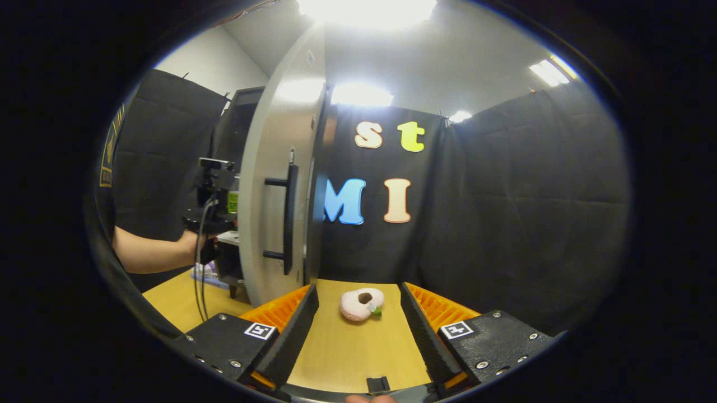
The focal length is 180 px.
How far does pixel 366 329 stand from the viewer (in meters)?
0.403

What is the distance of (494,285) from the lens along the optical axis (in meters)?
0.524

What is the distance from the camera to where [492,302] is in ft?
1.638

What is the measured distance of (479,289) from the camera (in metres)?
0.589

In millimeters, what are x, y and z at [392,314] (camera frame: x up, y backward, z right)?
(-410, -490, 110)

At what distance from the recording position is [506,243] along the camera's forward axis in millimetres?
540

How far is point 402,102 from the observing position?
1154 millimetres

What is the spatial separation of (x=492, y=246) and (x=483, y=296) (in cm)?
26.5

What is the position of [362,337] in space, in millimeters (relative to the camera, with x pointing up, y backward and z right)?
(-408, -363, 9)

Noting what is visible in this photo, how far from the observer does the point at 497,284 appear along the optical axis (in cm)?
51.3

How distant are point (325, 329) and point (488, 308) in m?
0.679

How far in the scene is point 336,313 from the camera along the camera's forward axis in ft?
1.518
